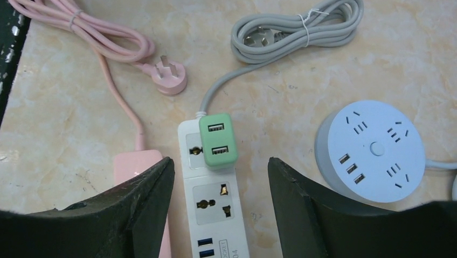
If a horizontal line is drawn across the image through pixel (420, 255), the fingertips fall above it.
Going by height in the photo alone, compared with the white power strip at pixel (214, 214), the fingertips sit higher.
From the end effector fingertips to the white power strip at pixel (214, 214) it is 8.0 centimeters.
